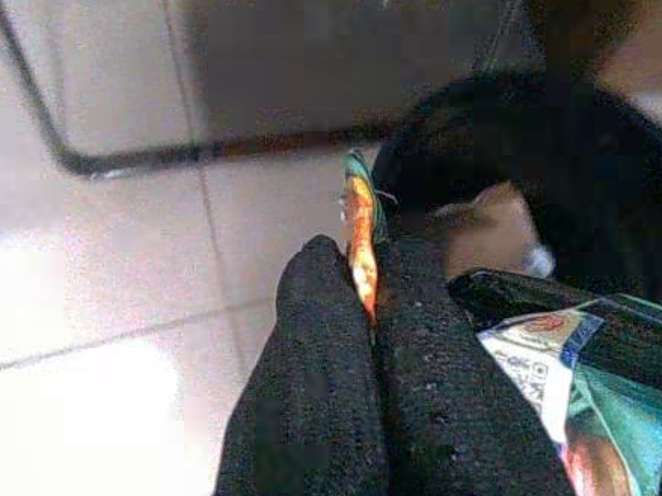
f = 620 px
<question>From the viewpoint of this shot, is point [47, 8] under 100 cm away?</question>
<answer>yes</answer>
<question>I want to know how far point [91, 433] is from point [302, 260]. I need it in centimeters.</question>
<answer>roughly 61.6 cm</answer>
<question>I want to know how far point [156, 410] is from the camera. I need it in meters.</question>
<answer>Estimated at 0.631 m.</answer>
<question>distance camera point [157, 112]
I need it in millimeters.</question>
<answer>That's 716 mm.</answer>
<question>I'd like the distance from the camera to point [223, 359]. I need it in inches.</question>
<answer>It's roughly 25.5 in from the lens.</answer>
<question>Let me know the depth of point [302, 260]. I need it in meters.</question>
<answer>About 0.090 m from the camera.</answer>
